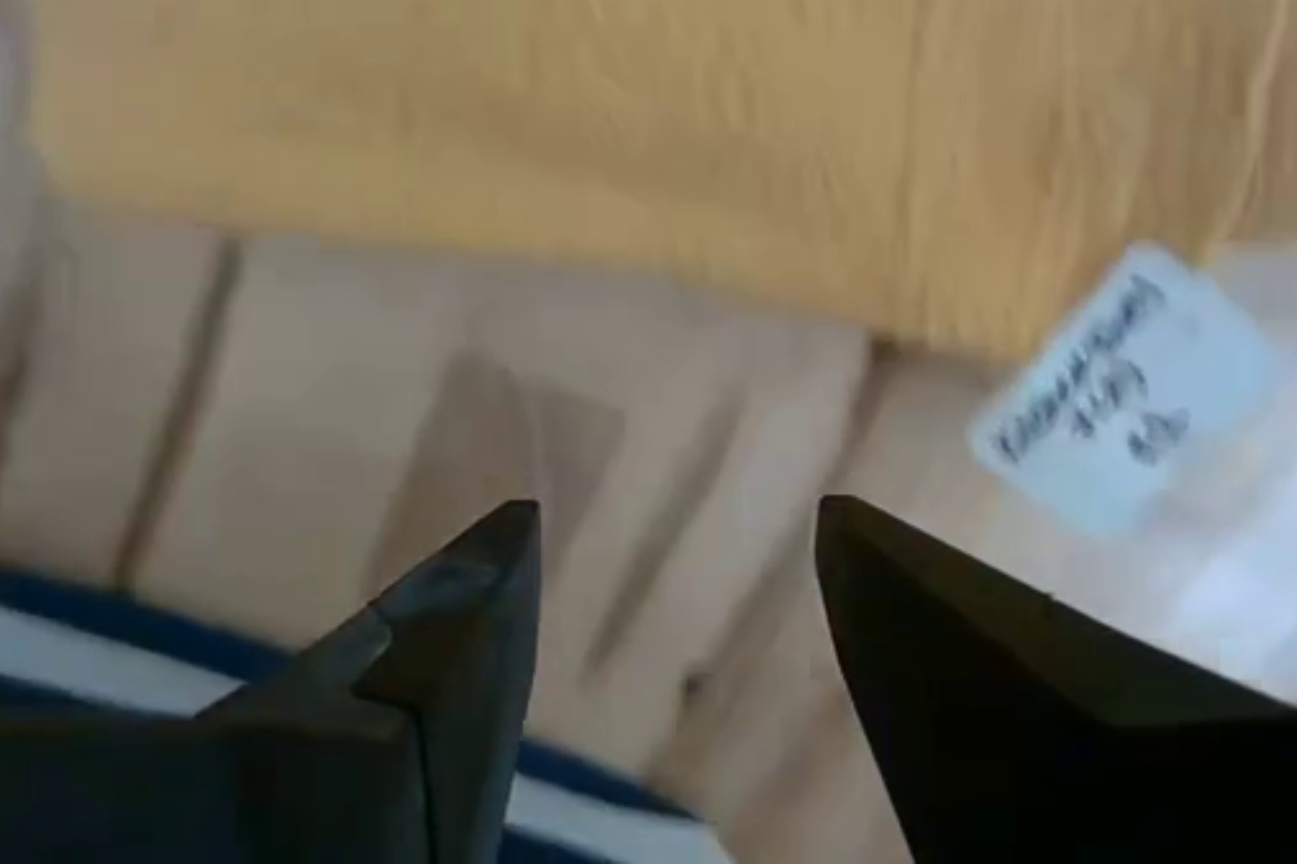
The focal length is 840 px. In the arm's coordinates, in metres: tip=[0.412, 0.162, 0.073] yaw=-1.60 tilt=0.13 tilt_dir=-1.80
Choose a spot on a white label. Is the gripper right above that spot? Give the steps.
White label: at (1149, 378)
Spot straight below the gripper: (609, 354)
Offset right in the image ≈ 0.139 m
Offset up in the image ≈ -0.014 m
Image right, in the arm's axes = (cos(yaw), sin(yaw)) = (cos(-1.60), sin(-1.60)) = (-0.029, -1.000)
Image up, in the arm's axes = (-sin(yaw), cos(yaw)) = (1.000, -0.029)
Move = offset right · image right + offset up · image up = 0.139 · (-0.029, -1.000) + (-0.014) · (1.000, -0.029) = (-0.018, -0.139) m
New position = tip + move = (0.412, 0.162) + (-0.018, -0.139) = (0.394, 0.023) m
Distance to move = √((-0.018)² + (-0.139)²) = 0.140 m
Lined up (within 0.02 m)? 0.140 ≥ 0.02, so no
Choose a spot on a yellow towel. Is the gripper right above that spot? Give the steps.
Yellow towel: at (870, 132)
Spot straight below the gripper: (609, 354)
Offset right in the image ≈ 0.054 m
Offset up in the image ≈ 0.047 m
Image right, in the arm's axes = (cos(yaw), sin(yaw)) = (cos(-1.60), sin(-1.60)) = (-0.029, -1.000)
Image up, in the arm's axes = (-sin(yaw), cos(yaw)) = (1.000, -0.029)
Move = offset right · image right + offset up · image up = 0.054 · (-0.029, -1.000) + 0.047 · (1.000, -0.029) = (0.045, -0.055) m
New position = tip + move = (0.412, 0.162) + (0.045, -0.055) = (0.457, 0.107) m
Distance to move = √(0.045² + (-0.055)²) = 0.071 m
Lined up (within 0.02 m)? 0.071 ≥ 0.02, so no
